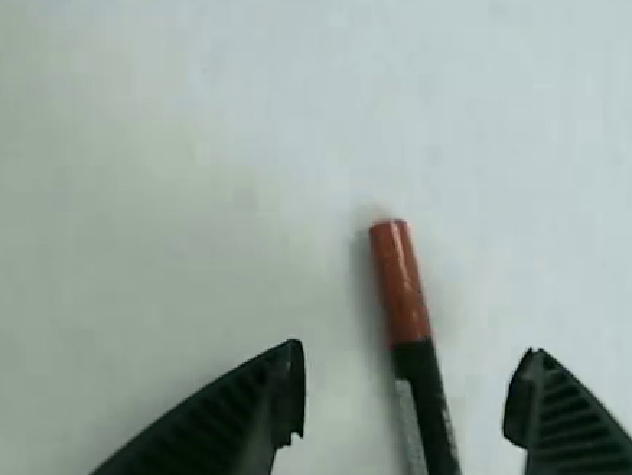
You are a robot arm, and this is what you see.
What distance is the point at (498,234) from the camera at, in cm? About 14.7 centimeters.
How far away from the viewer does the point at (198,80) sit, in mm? About 144 millimeters.
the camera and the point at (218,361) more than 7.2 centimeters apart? Yep.
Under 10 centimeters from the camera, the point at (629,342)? Nope.
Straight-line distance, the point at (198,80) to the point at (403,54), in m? About 0.046 meters.
